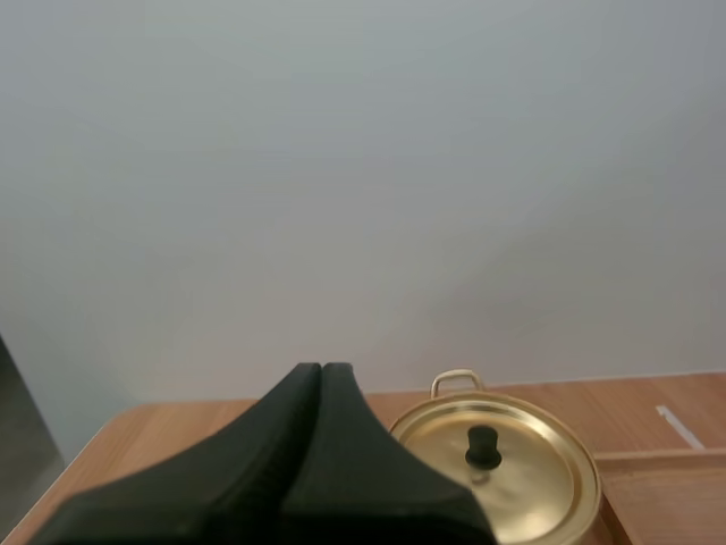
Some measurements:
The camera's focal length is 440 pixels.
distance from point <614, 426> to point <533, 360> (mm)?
111mm.

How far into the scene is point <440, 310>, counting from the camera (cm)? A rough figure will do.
52cm.

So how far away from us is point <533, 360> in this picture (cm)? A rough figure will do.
55cm.

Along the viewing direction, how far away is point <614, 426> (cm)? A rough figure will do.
48cm.

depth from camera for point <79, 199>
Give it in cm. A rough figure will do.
48cm.

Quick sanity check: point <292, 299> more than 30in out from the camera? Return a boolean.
False

